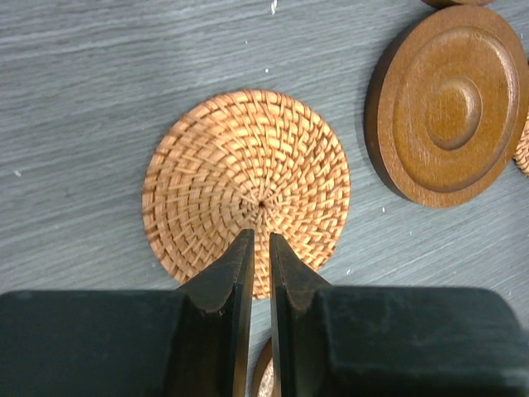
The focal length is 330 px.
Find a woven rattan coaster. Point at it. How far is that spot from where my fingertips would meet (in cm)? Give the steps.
Where the fingertips would meet: at (260, 237), depth ≈ 14.9 cm
Woven rattan coaster: at (250, 160), depth ≈ 15.5 cm
Forward = object depth - fingertip depth = 15.5 - 14.9 = 0.6 cm
Right of the fingertips ≈ -0.4 cm
Down from the fingertips ≈ -3.6 cm
Straight-line distance = √(forward² + right² + down²) = √(0.6² + (-0.4)² + (-3.6)²) = 3.7 cm
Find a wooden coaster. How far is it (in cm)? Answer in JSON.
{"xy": [447, 101], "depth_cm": 18.0}
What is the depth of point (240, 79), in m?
0.150
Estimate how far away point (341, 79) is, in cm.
16.6
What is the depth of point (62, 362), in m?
0.030
